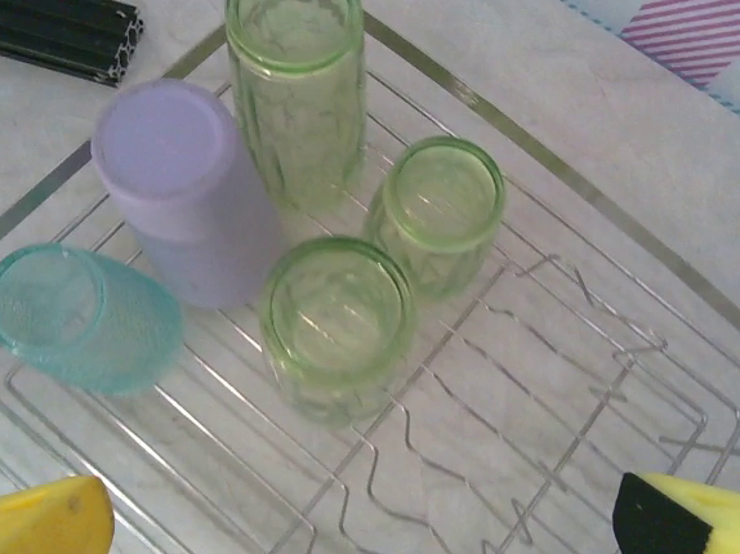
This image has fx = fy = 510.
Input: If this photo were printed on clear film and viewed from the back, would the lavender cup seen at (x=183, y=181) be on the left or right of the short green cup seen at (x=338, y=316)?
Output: Right.
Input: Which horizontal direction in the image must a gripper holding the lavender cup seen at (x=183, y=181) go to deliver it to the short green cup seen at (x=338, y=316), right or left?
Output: Right.
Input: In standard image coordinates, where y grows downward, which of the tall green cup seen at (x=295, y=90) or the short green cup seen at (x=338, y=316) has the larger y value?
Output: The short green cup.
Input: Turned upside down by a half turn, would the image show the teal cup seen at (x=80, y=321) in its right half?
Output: Yes.
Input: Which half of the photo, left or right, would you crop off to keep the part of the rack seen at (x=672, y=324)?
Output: Left.
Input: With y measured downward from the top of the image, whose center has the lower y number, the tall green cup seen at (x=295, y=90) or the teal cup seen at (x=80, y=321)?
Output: The tall green cup.
